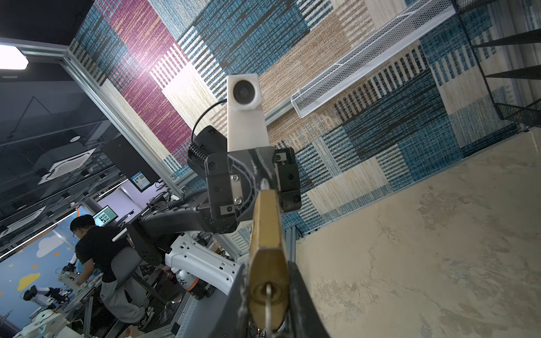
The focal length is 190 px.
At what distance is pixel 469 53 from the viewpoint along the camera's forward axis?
19.04 inches

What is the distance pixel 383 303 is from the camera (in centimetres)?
37.8

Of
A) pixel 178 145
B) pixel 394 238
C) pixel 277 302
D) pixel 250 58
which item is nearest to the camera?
pixel 277 302

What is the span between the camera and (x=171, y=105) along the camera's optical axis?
2.095ft

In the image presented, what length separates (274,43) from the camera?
0.531 meters

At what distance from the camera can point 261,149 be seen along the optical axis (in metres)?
0.189

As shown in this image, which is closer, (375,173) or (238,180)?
(238,180)

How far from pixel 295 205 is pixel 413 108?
1.810ft

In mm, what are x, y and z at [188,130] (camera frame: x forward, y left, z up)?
(665, 276, 118)

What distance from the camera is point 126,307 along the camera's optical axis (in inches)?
87.65

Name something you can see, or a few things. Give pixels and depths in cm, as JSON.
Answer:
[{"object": "thin silver key", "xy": [268, 303], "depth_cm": 6.6}]

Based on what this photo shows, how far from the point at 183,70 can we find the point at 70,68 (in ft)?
1.260

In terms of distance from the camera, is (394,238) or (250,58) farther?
(250,58)

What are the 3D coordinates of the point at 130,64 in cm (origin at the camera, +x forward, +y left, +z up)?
(60.5, 43.4, 30.4)

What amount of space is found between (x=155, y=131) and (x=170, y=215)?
1.440 ft

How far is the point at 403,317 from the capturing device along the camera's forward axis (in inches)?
13.52

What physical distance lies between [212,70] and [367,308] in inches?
27.02

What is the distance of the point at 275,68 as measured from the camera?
0.554 m
